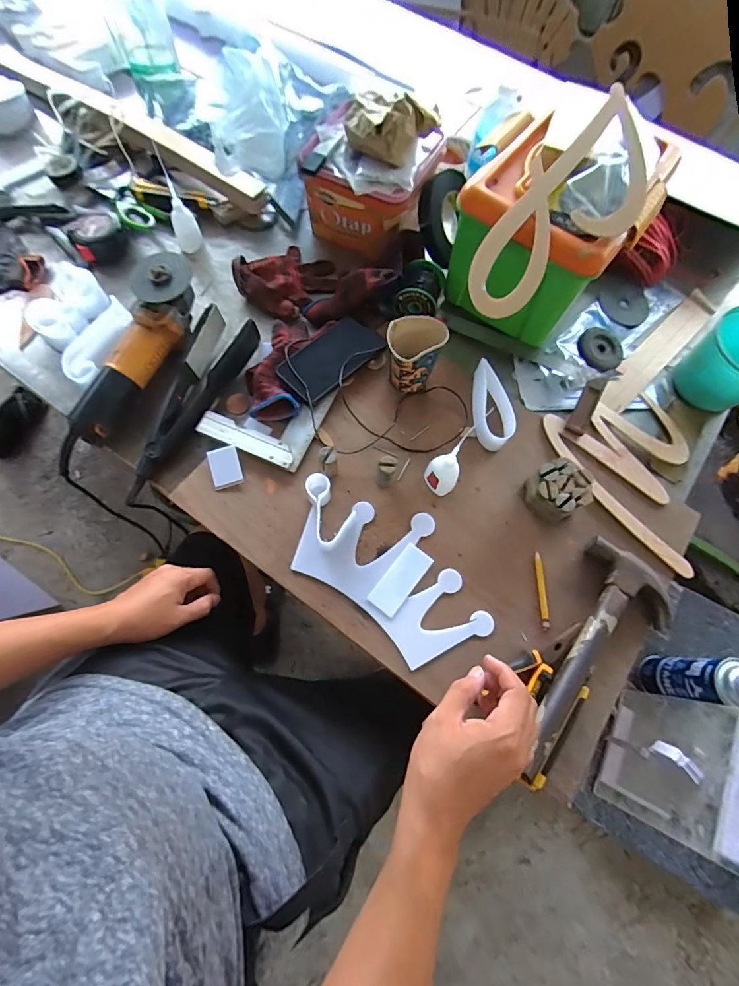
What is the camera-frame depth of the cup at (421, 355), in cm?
61.1
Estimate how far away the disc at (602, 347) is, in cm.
70.5
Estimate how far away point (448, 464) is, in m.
0.526
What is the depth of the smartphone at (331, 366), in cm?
62.9
